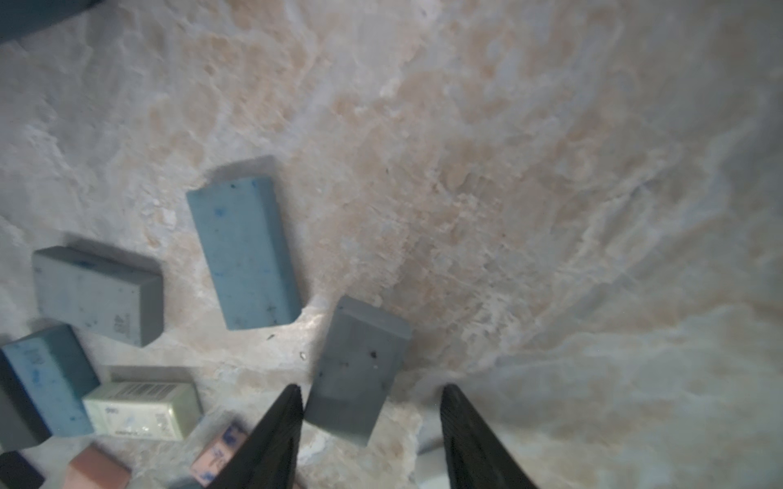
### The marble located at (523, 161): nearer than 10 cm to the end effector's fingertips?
Yes.

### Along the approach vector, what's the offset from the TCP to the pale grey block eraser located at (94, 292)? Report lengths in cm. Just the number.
1.7

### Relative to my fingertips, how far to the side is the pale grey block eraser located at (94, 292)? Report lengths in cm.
10.0 to the left

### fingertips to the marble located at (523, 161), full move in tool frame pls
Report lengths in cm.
4.2 to the right, 7.3 up, 1.7 forward

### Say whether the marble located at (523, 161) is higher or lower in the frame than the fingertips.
Higher.

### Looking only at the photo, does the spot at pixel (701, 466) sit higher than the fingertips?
No.

